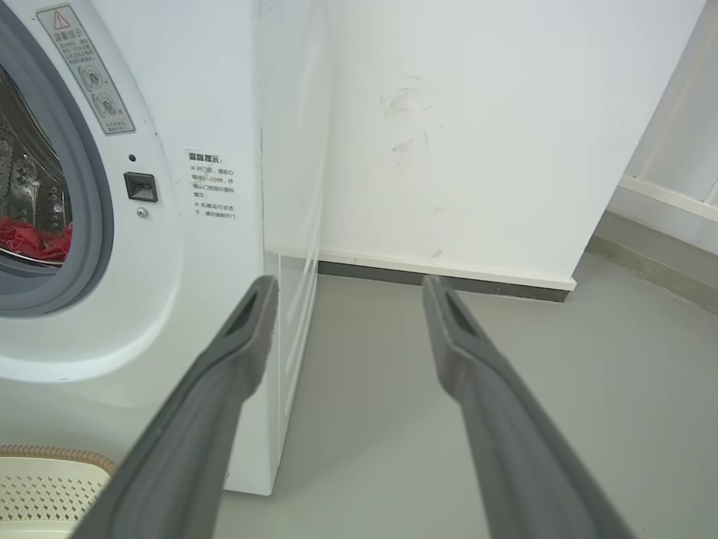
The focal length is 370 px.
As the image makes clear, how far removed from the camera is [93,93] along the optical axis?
0.237 m

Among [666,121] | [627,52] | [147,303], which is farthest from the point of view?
[666,121]

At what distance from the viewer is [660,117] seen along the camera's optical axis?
3.794ft

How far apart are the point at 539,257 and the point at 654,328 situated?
1.194 feet

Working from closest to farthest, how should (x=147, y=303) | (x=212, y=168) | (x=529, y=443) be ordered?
1. (x=529, y=443)
2. (x=212, y=168)
3. (x=147, y=303)

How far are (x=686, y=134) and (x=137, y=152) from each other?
149.2cm

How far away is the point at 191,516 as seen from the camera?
55mm

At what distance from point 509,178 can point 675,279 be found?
2.373ft

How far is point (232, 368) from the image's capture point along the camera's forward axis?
0.079 m

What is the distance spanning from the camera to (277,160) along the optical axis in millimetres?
286

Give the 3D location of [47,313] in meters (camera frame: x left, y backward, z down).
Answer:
(0.322, -0.362, 0.045)

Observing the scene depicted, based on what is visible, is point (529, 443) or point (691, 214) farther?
point (691, 214)

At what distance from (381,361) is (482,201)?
1.446 feet

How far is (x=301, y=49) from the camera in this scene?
12.79 inches

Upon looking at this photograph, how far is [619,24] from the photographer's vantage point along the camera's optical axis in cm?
68.1

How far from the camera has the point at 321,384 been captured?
725 millimetres

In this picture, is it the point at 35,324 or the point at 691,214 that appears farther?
the point at 691,214

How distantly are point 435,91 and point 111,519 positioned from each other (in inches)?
32.90

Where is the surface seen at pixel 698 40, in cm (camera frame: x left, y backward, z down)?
(-96.0, -102.2, -64.8)

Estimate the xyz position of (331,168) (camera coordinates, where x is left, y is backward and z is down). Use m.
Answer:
(0.065, -0.855, -0.237)

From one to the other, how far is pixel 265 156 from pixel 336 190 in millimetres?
645

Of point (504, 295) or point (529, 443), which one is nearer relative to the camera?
point (529, 443)

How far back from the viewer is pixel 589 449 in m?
0.665
